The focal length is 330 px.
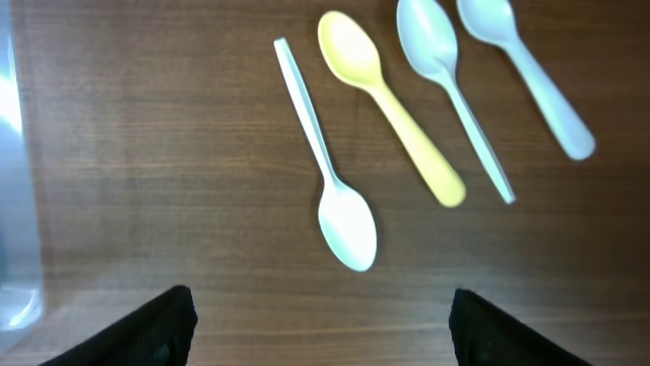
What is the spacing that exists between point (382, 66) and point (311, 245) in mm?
138

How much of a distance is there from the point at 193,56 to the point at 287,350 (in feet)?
0.737

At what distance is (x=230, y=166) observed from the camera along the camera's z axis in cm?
23.2

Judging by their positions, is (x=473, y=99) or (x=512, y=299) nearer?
(x=473, y=99)

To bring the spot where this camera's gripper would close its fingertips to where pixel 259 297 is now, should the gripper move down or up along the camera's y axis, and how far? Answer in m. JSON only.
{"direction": "down", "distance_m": 0.051}

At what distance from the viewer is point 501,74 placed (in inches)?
9.32

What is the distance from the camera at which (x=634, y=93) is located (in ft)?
0.803

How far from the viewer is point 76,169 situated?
0.742 ft

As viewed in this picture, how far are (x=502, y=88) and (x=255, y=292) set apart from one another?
235 mm

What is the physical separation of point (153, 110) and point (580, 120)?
0.998ft

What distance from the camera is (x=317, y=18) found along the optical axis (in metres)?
0.224

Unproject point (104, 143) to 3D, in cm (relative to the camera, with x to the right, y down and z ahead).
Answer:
(-15.0, -2.6, 22.5)

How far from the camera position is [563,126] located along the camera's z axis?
23.7 centimetres

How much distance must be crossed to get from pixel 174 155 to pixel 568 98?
28.9 centimetres

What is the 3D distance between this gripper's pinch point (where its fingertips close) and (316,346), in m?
0.183

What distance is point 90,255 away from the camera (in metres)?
0.234

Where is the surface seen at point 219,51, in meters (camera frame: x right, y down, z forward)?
(-0.069, -0.089, 0.223)

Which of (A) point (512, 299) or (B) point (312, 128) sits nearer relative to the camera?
(B) point (312, 128)

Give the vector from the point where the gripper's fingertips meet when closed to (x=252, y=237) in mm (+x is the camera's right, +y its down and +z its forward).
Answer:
(-50, 5, 145)

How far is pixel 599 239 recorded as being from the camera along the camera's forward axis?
0.844 feet

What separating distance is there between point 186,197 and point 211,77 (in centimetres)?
8.5

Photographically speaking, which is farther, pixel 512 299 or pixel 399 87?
pixel 512 299

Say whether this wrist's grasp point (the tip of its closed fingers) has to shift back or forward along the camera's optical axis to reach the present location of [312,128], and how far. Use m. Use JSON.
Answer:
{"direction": "forward", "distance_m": 0.134}

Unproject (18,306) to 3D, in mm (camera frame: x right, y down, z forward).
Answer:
(-218, 89, 235)

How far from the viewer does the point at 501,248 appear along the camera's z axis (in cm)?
25.3
